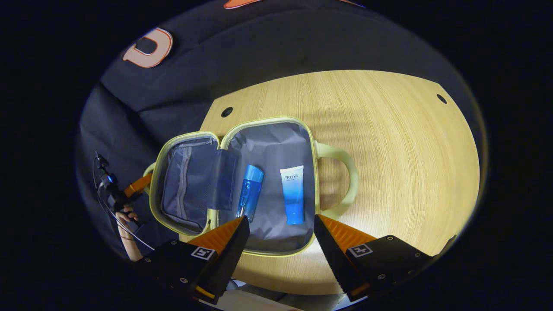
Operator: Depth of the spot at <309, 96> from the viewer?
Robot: About 37.1 centimeters
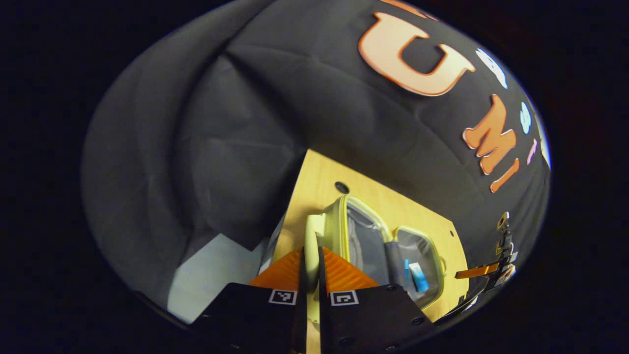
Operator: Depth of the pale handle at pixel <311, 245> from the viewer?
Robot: About 13.1 centimeters
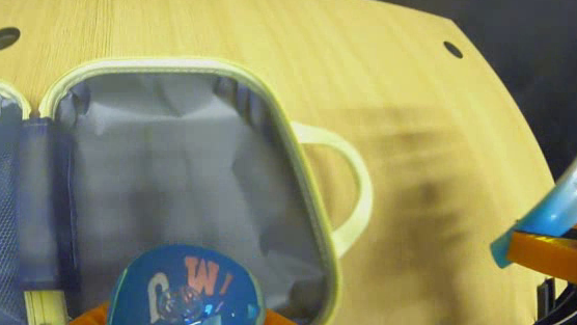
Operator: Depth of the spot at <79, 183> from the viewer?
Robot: About 23.9 centimeters
